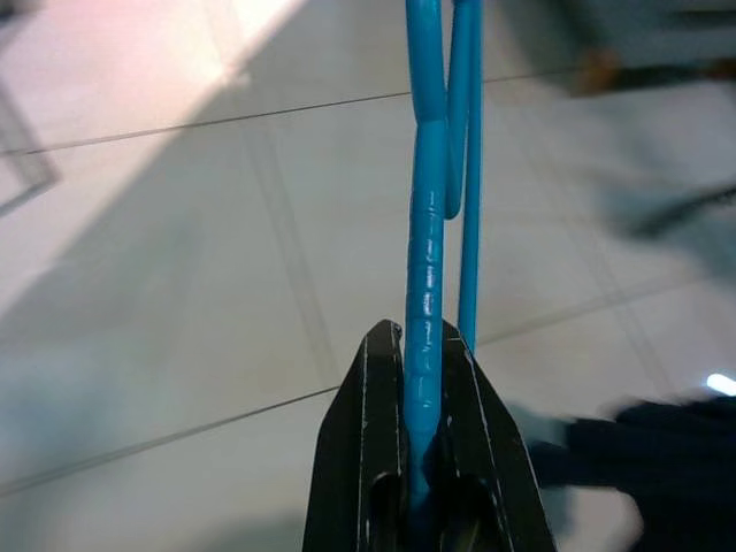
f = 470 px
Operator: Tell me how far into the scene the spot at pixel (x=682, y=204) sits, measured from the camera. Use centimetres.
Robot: 97.8 centimetres
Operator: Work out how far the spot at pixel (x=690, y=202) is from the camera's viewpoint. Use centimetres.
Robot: 98.2 centimetres
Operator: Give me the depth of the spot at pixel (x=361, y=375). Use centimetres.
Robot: 8.0 centimetres
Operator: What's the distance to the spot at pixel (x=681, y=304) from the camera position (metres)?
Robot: 0.878 metres
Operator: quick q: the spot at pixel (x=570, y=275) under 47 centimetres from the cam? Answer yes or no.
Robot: no
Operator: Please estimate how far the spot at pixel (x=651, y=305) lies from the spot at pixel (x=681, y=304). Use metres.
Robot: 0.064 metres
